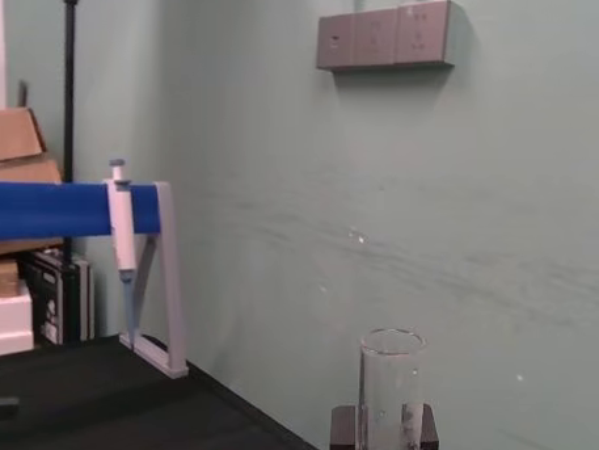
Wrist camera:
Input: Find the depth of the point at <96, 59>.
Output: 1703 millimetres from the camera.
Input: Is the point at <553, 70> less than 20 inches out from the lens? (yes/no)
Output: no
